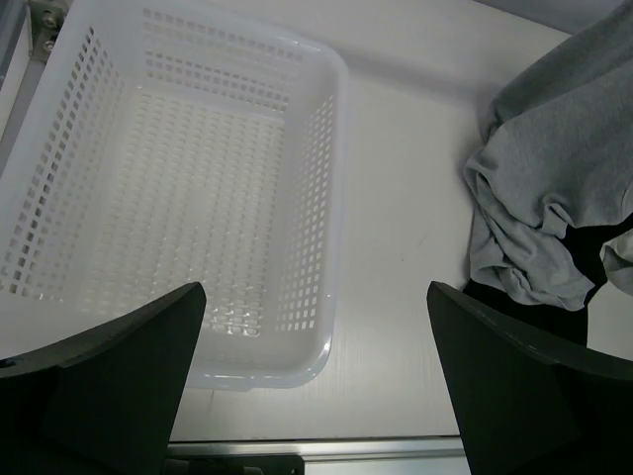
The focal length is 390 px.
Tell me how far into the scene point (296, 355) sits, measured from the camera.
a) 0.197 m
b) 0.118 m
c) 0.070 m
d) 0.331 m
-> d
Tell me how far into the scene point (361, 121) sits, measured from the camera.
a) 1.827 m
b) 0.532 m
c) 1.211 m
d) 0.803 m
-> b
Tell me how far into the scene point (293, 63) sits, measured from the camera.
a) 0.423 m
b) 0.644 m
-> a
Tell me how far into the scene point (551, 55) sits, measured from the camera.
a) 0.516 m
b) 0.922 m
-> a
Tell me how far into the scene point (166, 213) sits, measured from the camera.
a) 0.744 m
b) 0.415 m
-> b
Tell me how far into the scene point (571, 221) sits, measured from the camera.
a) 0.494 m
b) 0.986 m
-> a
